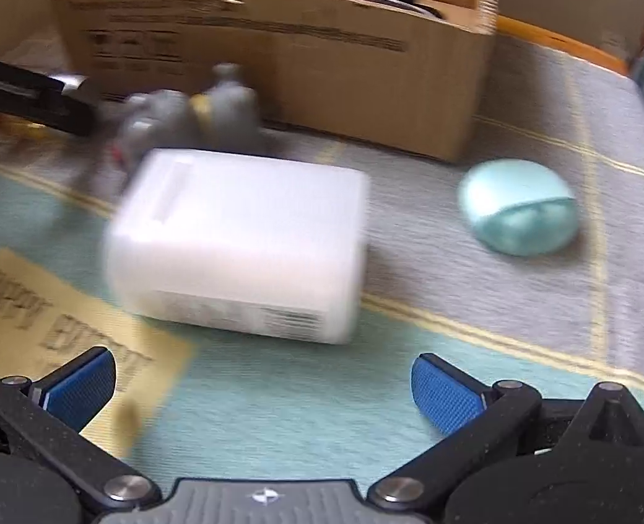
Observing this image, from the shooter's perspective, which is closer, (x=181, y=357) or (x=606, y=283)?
(x=181, y=357)

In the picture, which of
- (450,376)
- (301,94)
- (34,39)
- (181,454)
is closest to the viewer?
(450,376)

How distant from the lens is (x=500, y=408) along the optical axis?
84 millimetres

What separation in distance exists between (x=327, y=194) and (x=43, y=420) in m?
0.099

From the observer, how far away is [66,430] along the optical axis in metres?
0.067

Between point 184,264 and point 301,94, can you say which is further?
point 301,94

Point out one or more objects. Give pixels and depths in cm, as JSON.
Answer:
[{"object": "white container", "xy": [238, 244], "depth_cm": 12.7}]

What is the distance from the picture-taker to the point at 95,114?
0.222 m

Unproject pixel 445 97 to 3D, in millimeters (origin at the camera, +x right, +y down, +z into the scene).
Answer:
(59, -75, 200)

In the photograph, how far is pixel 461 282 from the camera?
7.35 inches

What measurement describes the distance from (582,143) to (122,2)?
0.290m

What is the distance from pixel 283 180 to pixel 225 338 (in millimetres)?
63

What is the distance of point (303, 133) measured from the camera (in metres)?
0.245

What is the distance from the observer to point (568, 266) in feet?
0.637

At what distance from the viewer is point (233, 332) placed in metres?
0.167

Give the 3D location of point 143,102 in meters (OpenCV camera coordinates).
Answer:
(-0.083, -0.076, 0.197)

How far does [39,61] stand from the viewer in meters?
0.303

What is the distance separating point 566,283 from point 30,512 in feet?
0.680
